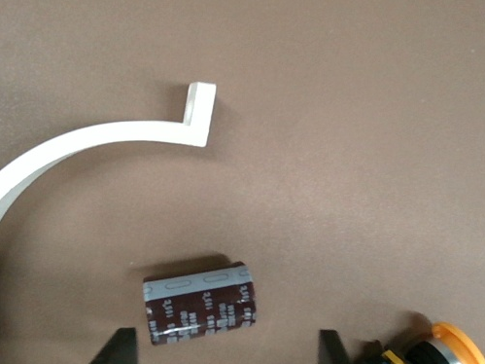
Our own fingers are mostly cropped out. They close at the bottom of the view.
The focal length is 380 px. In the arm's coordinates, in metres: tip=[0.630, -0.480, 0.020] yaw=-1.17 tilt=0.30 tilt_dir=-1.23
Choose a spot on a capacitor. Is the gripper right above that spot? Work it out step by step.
Capacitor: at (201, 301)
Where the gripper would land: (215, 334)
Offset right in the picture ≈ -0.011 m
Offset up in the picture ≈ 0.028 m
Picture right, in the arm's axes = (cos(yaw), sin(yaw)) = (cos(-1.17), sin(-1.17)) = (0.390, -0.921)
Picture up, in the arm's axes = (-sin(yaw), cos(yaw)) = (0.921, 0.390)
Move = offset right * picture right + offset up * picture up = -0.011 * (0.390, -0.921) + 0.028 * (0.921, 0.390) = (0.021, 0.021) m
New position = tip + move = (0.630, -0.480) + (0.021, 0.021) = (0.651, -0.459) m
Distance to move = sqrt(0.021^2 + 0.021^2) = 0.030 m
Lined up (within 0.02 m)? 0.030 >= 0.02, so no
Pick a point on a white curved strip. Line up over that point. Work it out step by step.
White curved strip: at (3, 191)
Where the gripper would land: (215, 334)
Offset right in the picture ≈ -0.080 m
Offset up in the picture ≈ 0.076 m
Picture right, in the arm's axes = (cos(yaw), sin(yaw)) = (cos(-1.17), sin(-1.17)) = (0.390, -0.921)
Picture up, in the arm's axes = (-sin(yaw), cos(yaw)) = (0.921, 0.390)
Move = offset right * picture right + offset up * picture up = -0.080 * (0.390, -0.921) + 0.076 * (0.921, 0.390) = (0.039, 0.103) m
New position = tip + move = (0.630, -0.480) + (0.039, 0.103) = (0.669, -0.377) m
Distance to move = sqrt(0.039^2 + 0.103^2) = 0.110 m
Lined up before moving (within 0.02 m)? 0.110 >= 0.02, so no
